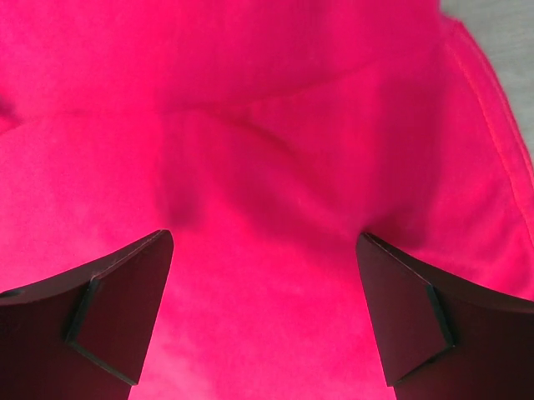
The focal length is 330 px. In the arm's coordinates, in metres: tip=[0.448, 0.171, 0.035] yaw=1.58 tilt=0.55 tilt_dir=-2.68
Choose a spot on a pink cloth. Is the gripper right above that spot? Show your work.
Pink cloth: at (273, 129)
Where the gripper would land: (262, 238)
Gap right in the picture ≈ 0.001 m
Gap up in the picture ≈ 0.048 m
Picture right, in the arm's axes = (cos(yaw), sin(yaw)) = (cos(1.58), sin(1.58)) = (-0.009, 1.000)
Picture up, in the arm's axes = (-sin(yaw), cos(yaw)) = (-1.000, -0.009)
Move = gap right · picture right + gap up · picture up = 0.001 · (-0.009, 1.000) + 0.048 · (-1.000, -0.009) = (-0.048, 0.001) m
Goal = tip + move = (0.448, 0.171) + (-0.048, 0.001) = (0.400, 0.172) m
Distance to move = √((-0.048)² + 0.001²) = 0.048 m
Lined up (within 0.02 m)? 0.048 ≥ 0.02, so no
